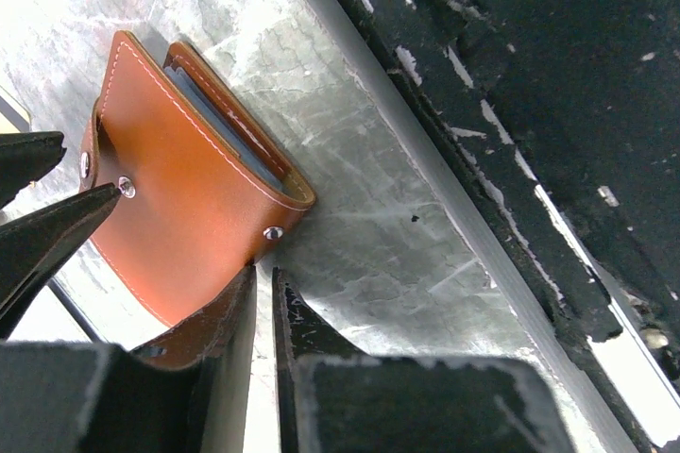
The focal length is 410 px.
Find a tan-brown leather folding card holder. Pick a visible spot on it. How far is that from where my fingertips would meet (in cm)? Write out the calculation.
Where the fingertips would meet: at (264, 276), depth ≈ 14.9 cm
Tan-brown leather folding card holder: at (216, 191), depth ≈ 12.9 cm
Forward = object depth - fingertip depth = 12.9 - 14.9 = -2.0 cm
Right of the fingertips ≈ -1.4 cm
Down from the fingertips ≈ -2.9 cm
Straight-line distance = √(forward² + right² + down²) = √((-2.0)² + (-1.4)² + (-2.9)²) = 3.8 cm
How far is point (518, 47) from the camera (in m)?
0.082
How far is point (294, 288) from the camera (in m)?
0.121
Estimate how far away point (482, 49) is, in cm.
8.6
